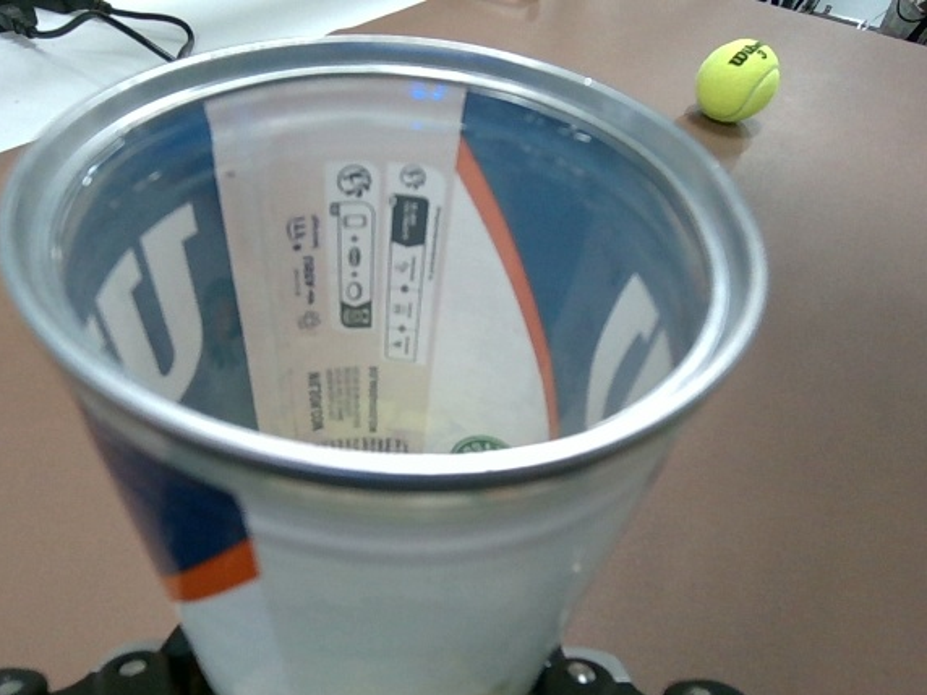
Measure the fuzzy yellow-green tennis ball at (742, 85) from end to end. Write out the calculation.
Real size ~ 6.7 cm
Edges: (710, 54), (762, 105)
Apparent size = sqrt((762 - 710)**2 + (105 - 54)**2) = 73 px
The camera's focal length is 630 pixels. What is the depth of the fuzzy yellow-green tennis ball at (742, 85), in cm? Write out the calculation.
Depth = focal length * real size / apparent size = 630 * 6.7 / 73 = 57.8 cm
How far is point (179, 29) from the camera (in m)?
0.64
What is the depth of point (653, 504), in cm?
29.0
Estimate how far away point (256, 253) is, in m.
0.12
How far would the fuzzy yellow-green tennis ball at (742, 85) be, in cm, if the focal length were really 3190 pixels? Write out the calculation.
Depth = focal length * real size / apparent size = 3190 * 6.7 / 73 = 292.8 cm
